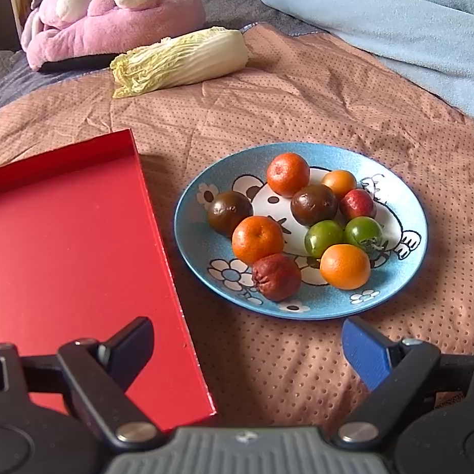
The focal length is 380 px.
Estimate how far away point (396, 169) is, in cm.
35.8
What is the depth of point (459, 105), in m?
0.420
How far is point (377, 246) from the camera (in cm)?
27.8
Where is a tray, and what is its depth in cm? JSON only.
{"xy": [39, 249], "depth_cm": 30.8}
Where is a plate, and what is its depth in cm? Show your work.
Location: (192, 249)
Opposite edges: (173, 220), (429, 242)
Size in the image = √((429 − 173)² + (242 − 220)²) = 257 px
True size ≈ 19.8 cm
Depth = focal length × true size ÷ size in the image = 380 × 19.8 ÷ 257 = 29.3 cm
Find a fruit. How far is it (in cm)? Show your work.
Location: (314, 205)
Opposite edges: (291, 212), (335, 196)
Size in the image = √((335 − 291)² + (212 − 196)²) = 47 px
True size ≈ 3.8 cm
Depth = focal length × true size ÷ size in the image = 380 × 3.8 ÷ 47 = 30.7 cm
